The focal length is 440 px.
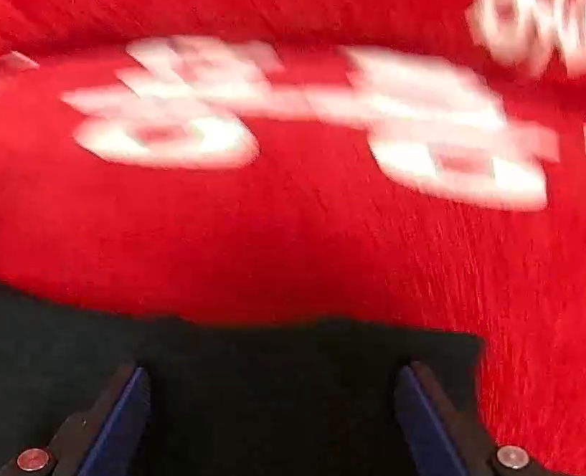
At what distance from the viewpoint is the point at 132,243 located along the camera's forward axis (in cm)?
20.0

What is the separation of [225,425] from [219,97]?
0.750 feet

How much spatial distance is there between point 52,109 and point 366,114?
23.3cm

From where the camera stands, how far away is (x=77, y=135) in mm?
263

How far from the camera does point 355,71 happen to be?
0.33 meters

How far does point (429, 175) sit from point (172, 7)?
0.27 metres

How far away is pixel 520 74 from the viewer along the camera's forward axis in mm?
332

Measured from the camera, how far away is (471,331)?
0.570ft

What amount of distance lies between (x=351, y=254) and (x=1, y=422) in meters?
0.16

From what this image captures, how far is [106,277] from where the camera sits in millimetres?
187

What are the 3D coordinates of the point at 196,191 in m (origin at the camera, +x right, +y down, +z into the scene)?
(-0.050, -0.024, 0.224)

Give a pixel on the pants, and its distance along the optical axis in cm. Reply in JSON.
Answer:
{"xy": [268, 401], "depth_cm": 13.2}

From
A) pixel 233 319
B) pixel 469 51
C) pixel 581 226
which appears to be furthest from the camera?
pixel 469 51

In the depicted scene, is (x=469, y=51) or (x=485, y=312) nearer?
(x=485, y=312)

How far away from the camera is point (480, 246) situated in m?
0.21

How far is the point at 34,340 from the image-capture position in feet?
0.48

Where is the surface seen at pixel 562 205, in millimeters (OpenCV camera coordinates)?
(164, -21, 233)
